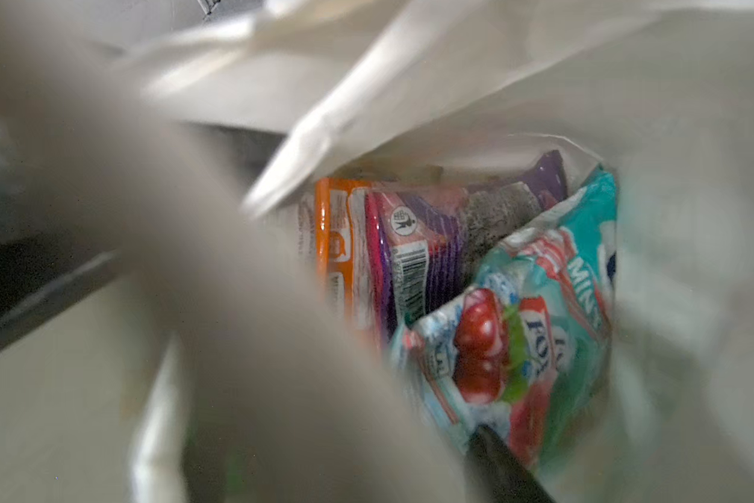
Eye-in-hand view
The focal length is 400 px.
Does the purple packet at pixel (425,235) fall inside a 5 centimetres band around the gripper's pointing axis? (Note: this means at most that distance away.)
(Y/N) Y
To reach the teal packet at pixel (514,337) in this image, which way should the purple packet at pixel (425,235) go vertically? down
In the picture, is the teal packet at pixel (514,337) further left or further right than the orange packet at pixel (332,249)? right
